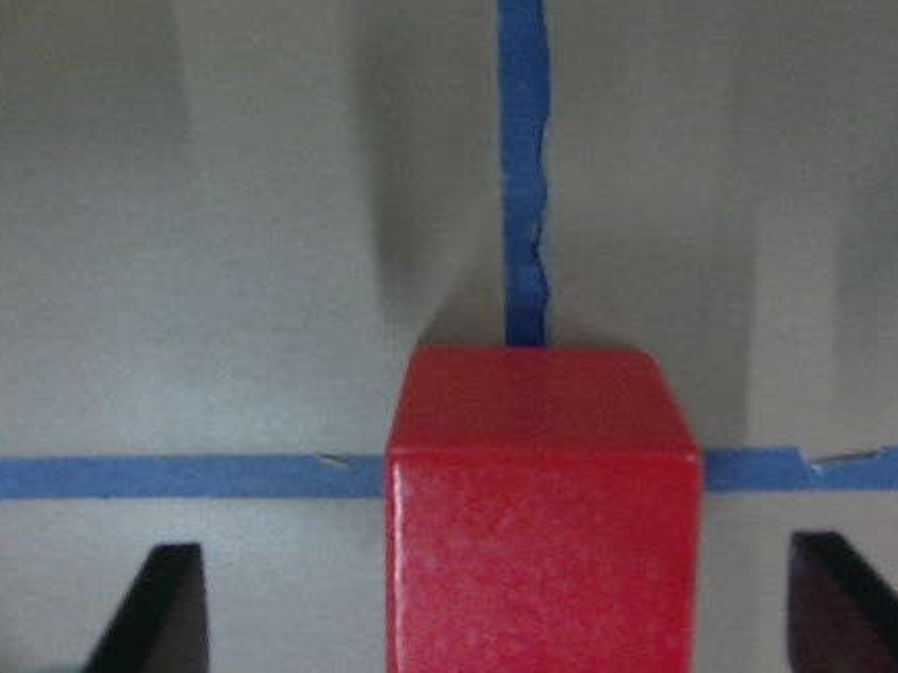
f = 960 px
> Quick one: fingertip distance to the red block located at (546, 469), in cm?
I'd put it at 2.1 cm.
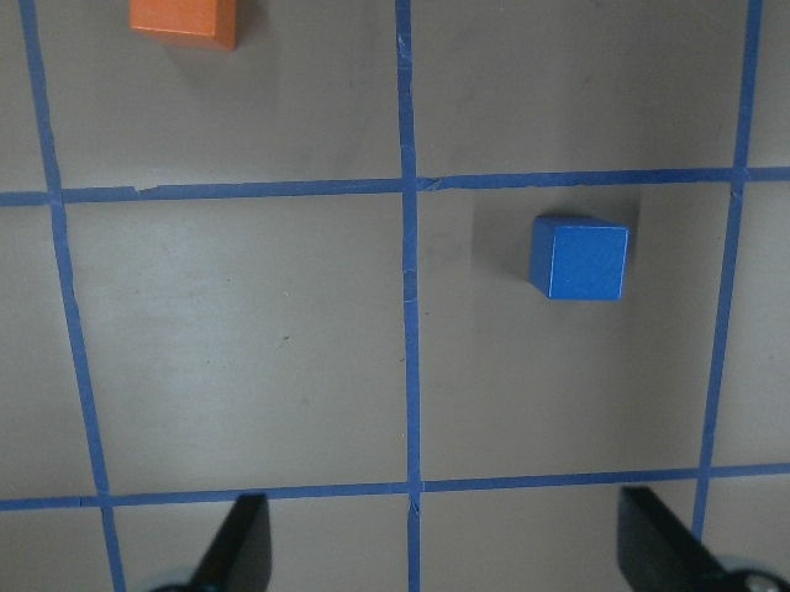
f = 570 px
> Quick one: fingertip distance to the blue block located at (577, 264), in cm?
I'd put it at 24.7 cm.
